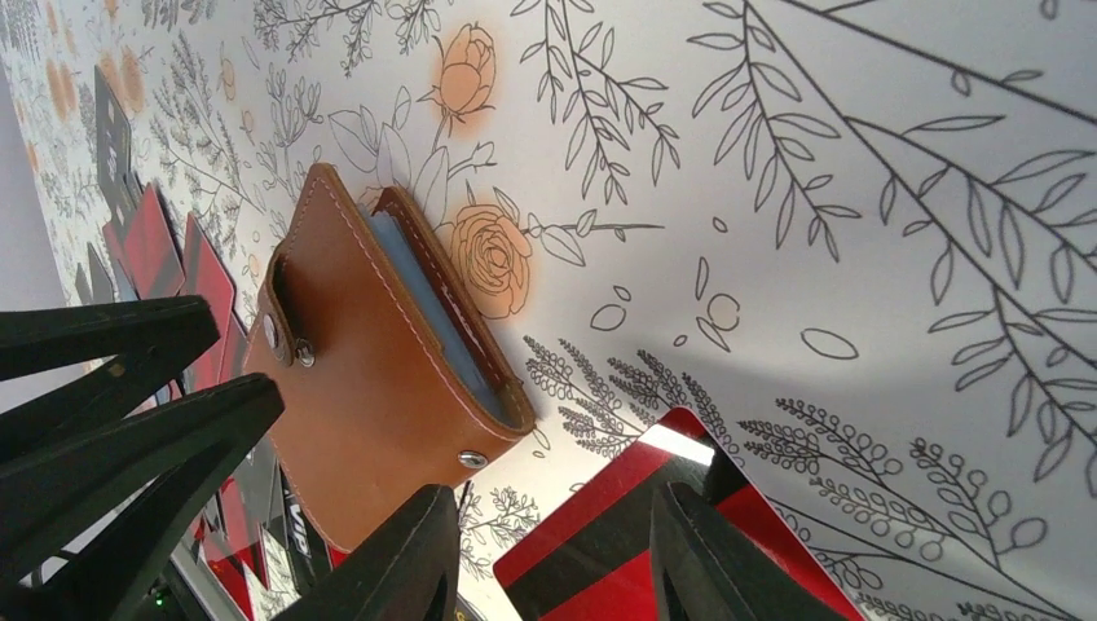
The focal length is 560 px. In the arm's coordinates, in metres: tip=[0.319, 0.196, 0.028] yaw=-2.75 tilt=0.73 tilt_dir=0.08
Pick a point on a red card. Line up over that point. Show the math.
Red card: pixel (154, 268)
Going straight down, the gripper lands at: (631, 466)
Offset right in the image ≈ -0.305 m
Offset up in the image ≈ 0.013 m
Image right, in the arm's axes = (cos(yaw), sin(yaw)) = (cos(-2.75), sin(-2.75)) = (-0.924, -0.382)
Image up, in the arm's axes = (-sin(yaw), cos(yaw)) = (0.382, -0.924)
Move = offset right × image right + offset up × image up = -0.305 × (-0.924, -0.382) + 0.013 × (0.382, -0.924) = (0.287, 0.104) m
New position = tip + move = (0.319, 0.196) + (0.287, 0.104) = (0.606, 0.300) m
Length of the move = √(0.287² + 0.104²) = 0.305 m
Lined up already (within 0.02 m)? 0.305 ≥ 0.02, so no
